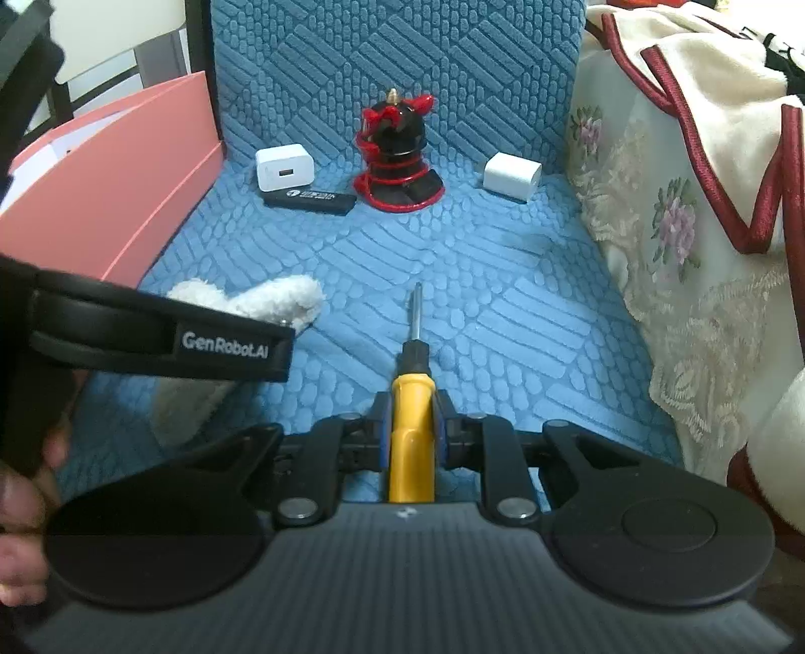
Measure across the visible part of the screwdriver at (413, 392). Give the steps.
Actual size ≈ 1.6 cm
Endpoints: (392, 392), (434, 393)
Size in pixels = √((434 - 392)² + (393 - 392)²) = 42 px
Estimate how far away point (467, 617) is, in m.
0.04
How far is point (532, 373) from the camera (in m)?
0.19
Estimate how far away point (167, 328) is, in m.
0.08
